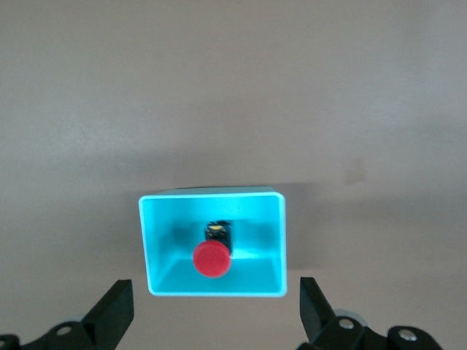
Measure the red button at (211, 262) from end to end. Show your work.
Actual size ≈ 3.7 cm
Edges: (211, 240), (211, 277)
Apparent size = 277 - 240 = 37 px
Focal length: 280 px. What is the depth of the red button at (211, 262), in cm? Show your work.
Depth = focal length * actual size / apparent size = 280 * 3.7 / 37 = 28.0 cm
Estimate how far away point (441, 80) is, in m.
0.302
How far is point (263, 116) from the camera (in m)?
0.326
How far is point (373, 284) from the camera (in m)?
0.345
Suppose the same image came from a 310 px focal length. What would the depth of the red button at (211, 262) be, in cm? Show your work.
Depth = focal length * actual size / apparent size = 310 * 3.7 / 37 = 31.0 cm
